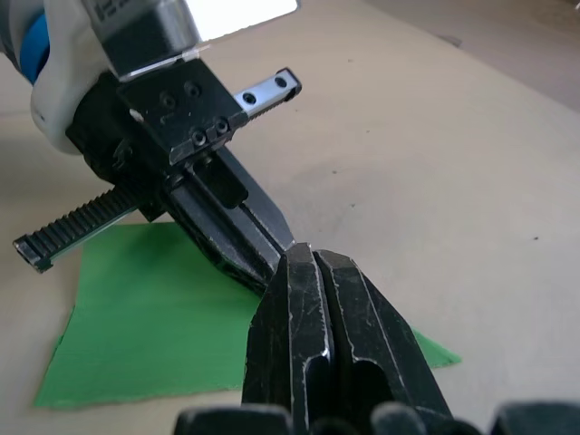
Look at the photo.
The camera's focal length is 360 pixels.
Prompt: If you measured straight from the spot at [106, 149] to the point near [154, 316] with a ruler, what would you get? (Unit: mm)
Response: 68 mm

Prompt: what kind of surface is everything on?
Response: a plain beige surface with small dark specks

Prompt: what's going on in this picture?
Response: a black robot gripper in the foreground and another robot arm's gripper meet over a flat green sheet or cloth.

Prompt: What's the camera's distance to the point near [154, 316]? (Unit: mm)
Response: 144 mm

Prompt: I'm wondering how far the spot at [196, 374] is from the spot at [159, 206]. (Unit: mm)
Response: 67 mm

